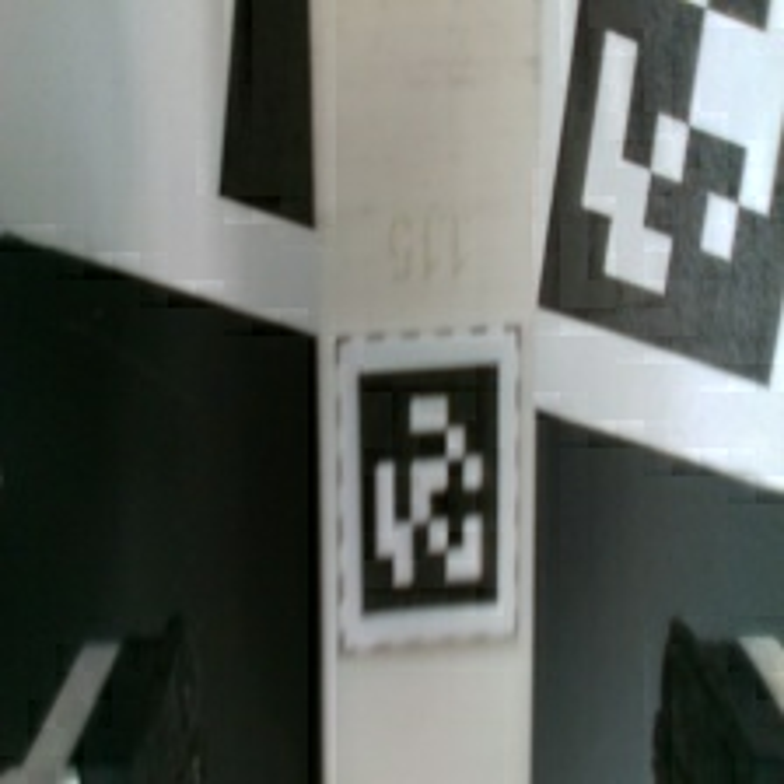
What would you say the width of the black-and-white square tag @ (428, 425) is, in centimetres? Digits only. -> 2.3
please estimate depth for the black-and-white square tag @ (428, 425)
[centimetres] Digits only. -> 7.2
